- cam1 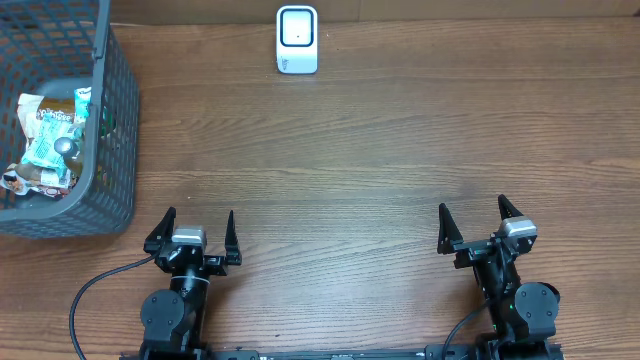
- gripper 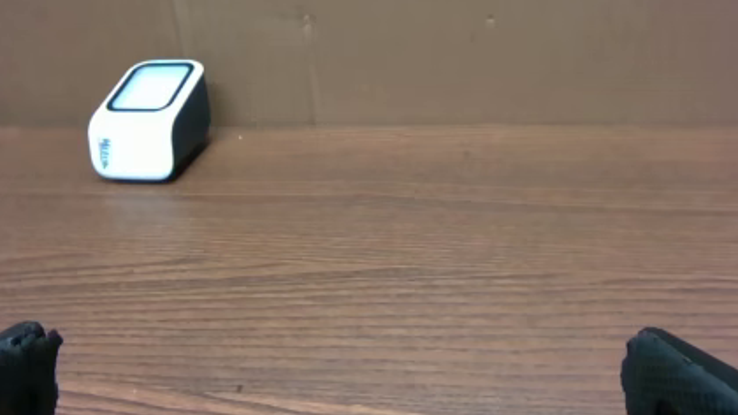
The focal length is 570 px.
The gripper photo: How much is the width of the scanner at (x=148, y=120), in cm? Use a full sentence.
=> In reality, the scanner at (x=148, y=120) is 11.7 centimeters wide.
